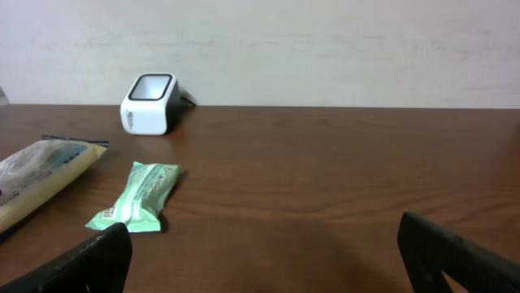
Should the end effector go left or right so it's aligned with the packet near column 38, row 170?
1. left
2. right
1.
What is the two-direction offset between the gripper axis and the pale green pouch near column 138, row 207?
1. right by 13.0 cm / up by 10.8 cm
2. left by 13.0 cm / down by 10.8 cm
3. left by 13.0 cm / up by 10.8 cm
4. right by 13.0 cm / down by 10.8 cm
2.
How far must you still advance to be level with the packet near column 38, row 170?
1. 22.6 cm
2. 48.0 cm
1.
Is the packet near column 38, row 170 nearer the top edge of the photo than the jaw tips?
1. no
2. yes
2.
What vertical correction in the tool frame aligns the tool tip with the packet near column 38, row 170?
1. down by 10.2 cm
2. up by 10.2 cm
1.
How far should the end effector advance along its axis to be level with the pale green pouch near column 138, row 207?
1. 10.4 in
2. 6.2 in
2.
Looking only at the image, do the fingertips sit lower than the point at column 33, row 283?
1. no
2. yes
1.
